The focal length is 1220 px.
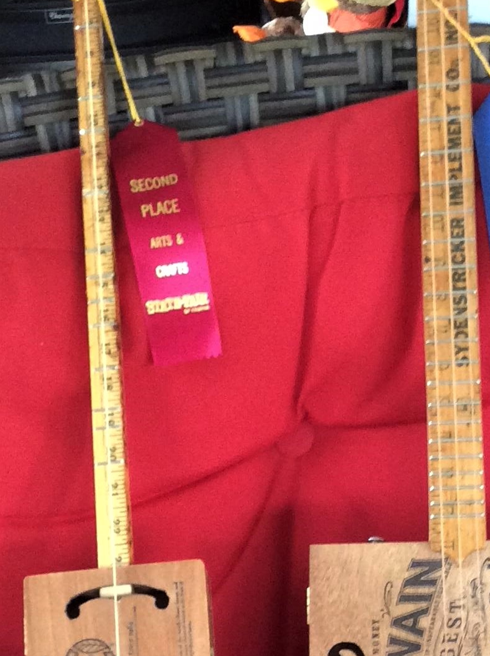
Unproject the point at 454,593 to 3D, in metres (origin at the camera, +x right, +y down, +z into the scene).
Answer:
(0.17, 0.21, 0.95)

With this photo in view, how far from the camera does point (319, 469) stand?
1.04m

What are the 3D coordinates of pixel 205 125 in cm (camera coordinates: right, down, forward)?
(-3, -17, 107)

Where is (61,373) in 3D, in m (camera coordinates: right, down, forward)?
(-0.14, 0.04, 0.94)

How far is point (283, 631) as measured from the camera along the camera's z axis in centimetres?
107

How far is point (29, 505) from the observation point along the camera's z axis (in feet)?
3.16

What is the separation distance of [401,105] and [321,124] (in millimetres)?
67

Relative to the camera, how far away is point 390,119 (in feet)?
3.26

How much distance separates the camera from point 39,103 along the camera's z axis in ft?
3.46

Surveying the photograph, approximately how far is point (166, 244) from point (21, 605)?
321 mm

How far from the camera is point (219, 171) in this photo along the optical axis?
0.97 m

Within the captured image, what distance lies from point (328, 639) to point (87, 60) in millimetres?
496

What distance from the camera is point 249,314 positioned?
3.17 ft

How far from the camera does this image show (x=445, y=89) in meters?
0.96

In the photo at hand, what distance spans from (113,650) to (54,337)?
243mm

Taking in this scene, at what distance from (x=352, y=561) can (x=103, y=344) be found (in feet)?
0.88

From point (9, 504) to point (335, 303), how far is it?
30cm

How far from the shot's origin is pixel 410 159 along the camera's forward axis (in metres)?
0.98
